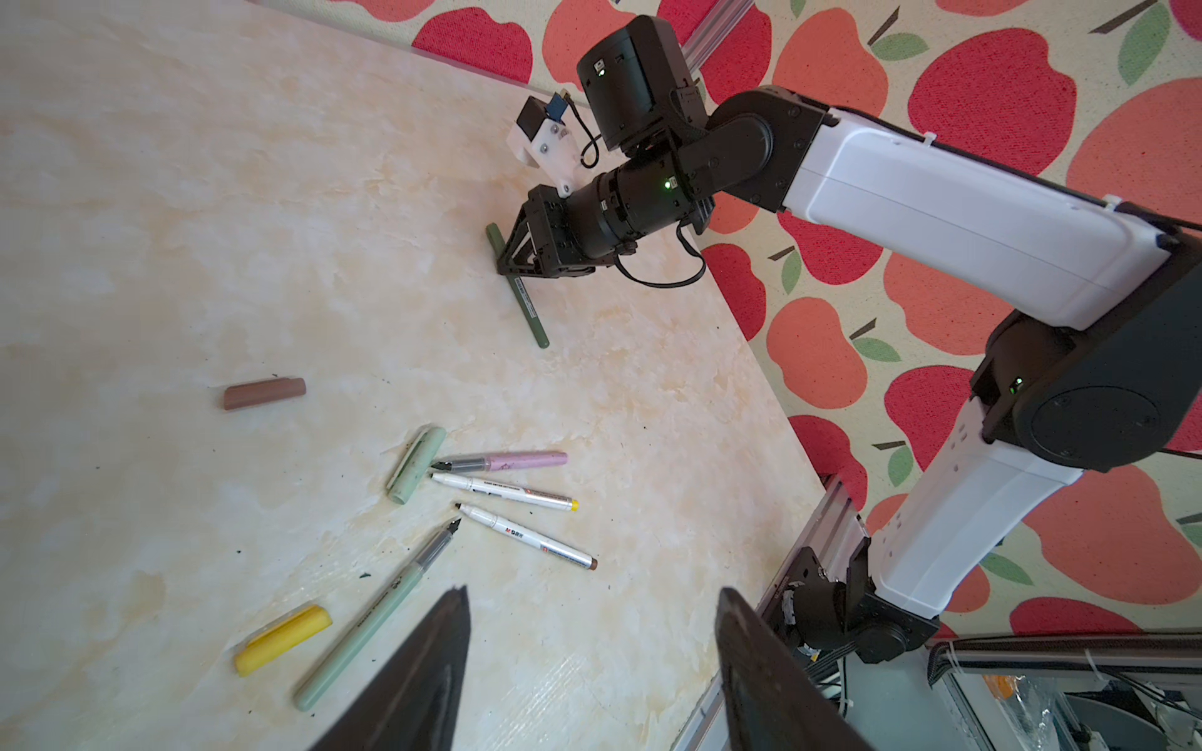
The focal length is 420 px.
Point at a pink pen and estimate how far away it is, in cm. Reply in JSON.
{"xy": [514, 462], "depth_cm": 35.2}
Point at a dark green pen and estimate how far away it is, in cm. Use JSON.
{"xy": [530, 311], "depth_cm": 42.6}
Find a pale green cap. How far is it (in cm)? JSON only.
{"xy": [416, 465], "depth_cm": 29.9}
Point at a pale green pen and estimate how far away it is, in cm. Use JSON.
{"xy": [377, 618], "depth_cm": 25.4}
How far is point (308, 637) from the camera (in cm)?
23.2
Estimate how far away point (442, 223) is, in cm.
41.8
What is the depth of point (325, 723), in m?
0.229
